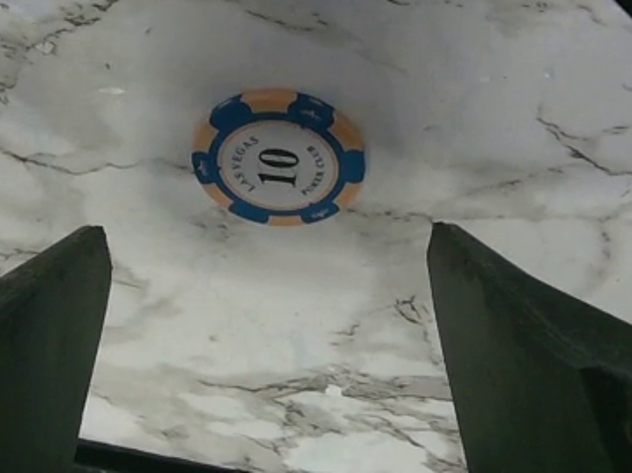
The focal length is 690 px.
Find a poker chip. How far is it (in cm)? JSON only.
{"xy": [279, 155], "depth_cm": 15.8}
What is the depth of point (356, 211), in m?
0.171
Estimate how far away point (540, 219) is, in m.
0.167
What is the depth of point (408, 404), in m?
0.229
